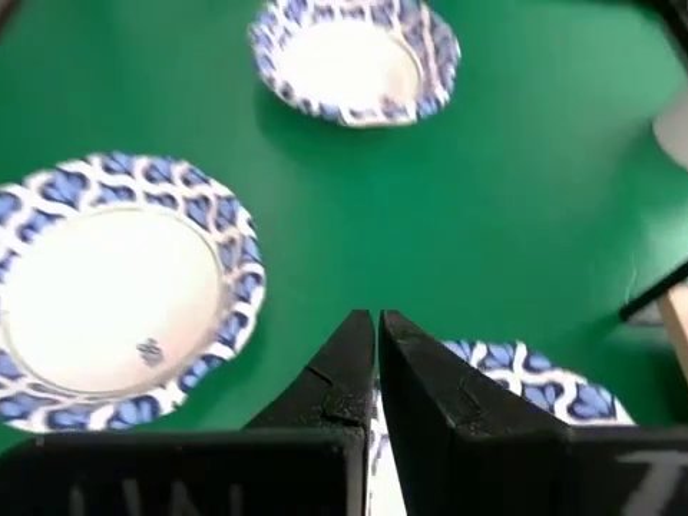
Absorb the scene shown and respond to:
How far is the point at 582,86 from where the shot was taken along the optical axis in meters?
0.496

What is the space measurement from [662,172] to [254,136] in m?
0.379

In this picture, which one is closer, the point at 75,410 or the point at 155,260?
the point at 75,410

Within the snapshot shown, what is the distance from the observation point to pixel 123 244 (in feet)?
1.035

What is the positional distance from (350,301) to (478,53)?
1.109 ft

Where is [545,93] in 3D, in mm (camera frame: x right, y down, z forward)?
(207, -168, 480)

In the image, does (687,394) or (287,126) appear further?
(287,126)

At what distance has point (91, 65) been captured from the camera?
42.1 centimetres

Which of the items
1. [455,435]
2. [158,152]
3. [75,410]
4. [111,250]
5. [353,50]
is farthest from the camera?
[353,50]

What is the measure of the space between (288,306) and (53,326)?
14.5 cm

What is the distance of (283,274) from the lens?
0.330 metres

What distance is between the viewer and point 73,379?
269 millimetres

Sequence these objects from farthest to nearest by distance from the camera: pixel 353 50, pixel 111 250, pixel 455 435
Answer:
pixel 353 50 → pixel 111 250 → pixel 455 435

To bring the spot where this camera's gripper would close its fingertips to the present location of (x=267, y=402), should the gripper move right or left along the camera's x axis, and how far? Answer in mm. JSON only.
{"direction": "left", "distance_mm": 56}

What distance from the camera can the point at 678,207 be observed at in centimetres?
41.7

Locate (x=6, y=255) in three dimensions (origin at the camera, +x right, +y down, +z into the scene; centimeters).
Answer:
(-20.9, -0.1, 28.4)

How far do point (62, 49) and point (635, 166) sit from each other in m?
0.547

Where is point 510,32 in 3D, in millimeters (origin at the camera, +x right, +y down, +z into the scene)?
(191, -259, 535)

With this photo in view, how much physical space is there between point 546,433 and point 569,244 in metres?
0.374

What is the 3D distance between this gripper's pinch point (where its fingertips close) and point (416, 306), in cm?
22.6

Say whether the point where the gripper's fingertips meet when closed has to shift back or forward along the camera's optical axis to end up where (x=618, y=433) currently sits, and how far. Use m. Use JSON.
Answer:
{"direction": "back", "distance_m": 0.072}

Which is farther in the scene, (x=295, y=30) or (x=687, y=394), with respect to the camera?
(x=295, y=30)

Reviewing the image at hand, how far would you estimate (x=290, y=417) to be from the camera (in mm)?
61

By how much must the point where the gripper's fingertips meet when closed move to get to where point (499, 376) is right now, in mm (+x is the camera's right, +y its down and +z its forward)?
(81, 50, 163)

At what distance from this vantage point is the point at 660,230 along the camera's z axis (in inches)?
15.71

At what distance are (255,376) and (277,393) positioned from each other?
17 mm

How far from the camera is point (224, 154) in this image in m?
0.383
